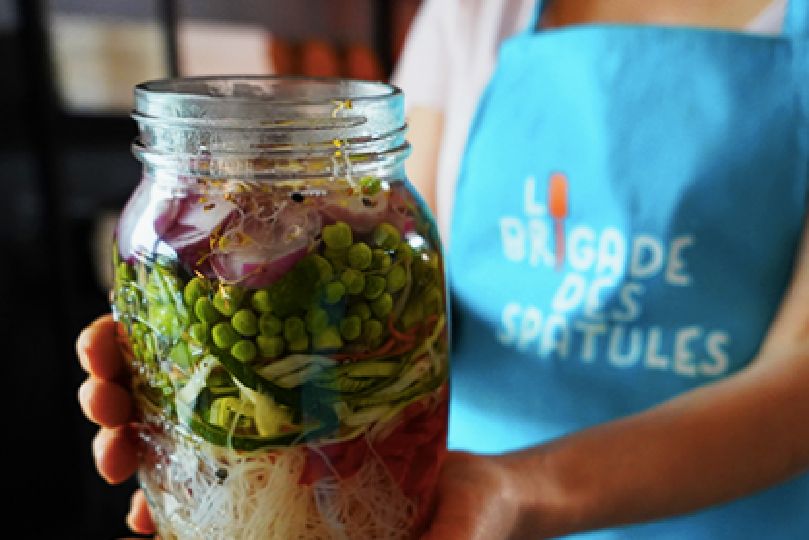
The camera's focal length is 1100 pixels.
**Estimate the camera's range to the jar rim near <268, 123>.**
approx. 335 mm

**Taking point <251, 119> as the reference, how far behind it is point <730, 144> in depth?**
approx. 159 mm

**For this image, determine the depth of point <724, 472>.**
approx. 419 mm

**Could you estimate how far point <288, 478> is from the camera?**
approx. 345 mm

**dist the jar rim near <268, 123> to point <288, 478>?**
approx. 110 mm

**Let me check the distance from point <730, 144> to point <724, 472>.**
approx. 158 mm

